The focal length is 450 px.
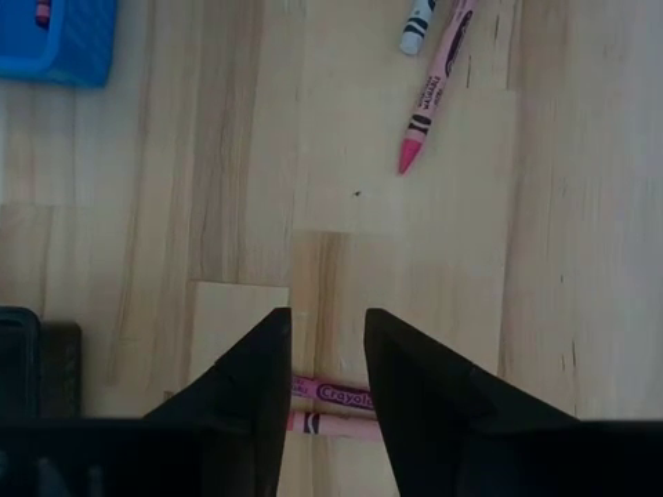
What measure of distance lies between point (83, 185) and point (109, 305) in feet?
0.185

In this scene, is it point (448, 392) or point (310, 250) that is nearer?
point (448, 392)

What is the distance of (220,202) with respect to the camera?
0.645ft

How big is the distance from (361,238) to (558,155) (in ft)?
0.298

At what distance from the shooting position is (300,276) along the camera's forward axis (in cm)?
19.7

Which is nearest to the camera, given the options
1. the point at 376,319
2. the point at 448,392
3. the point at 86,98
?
the point at 448,392

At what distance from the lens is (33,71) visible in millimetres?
139

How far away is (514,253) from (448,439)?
0.148 m

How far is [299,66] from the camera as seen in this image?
0.645 feet

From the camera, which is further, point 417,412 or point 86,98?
point 86,98

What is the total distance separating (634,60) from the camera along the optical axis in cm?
19.8

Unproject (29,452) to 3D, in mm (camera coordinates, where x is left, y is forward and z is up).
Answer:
(23, 32, -16)

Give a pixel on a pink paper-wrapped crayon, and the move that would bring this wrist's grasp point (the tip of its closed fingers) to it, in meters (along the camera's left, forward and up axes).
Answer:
[333, 395], offset (0.001, 0.083, -0.043)

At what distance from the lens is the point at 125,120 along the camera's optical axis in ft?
0.644

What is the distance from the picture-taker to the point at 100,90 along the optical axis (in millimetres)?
196

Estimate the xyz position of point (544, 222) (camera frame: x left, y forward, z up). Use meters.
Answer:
(-0.090, 0.198, 0.011)

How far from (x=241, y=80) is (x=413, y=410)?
0.546ft

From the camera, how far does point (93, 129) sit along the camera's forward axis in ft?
0.643
